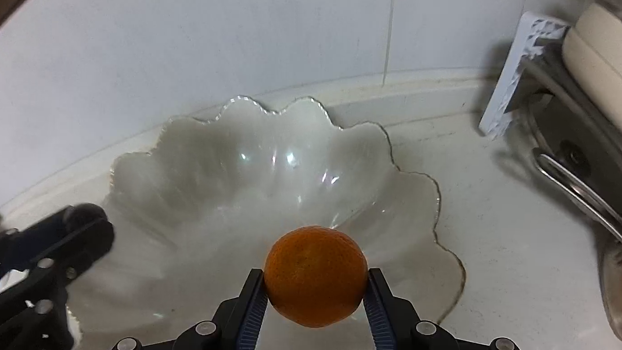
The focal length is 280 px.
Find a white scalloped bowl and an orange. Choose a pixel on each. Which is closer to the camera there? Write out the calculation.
White scalloped bowl: pixel (197, 209), depth: about 24.2 cm
Orange: pixel (314, 270), depth: about 10.3 cm
Comparison: 10.3 < 24.2
Answer: orange
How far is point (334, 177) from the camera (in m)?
0.224
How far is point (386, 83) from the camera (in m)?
0.270
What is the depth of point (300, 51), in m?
0.219
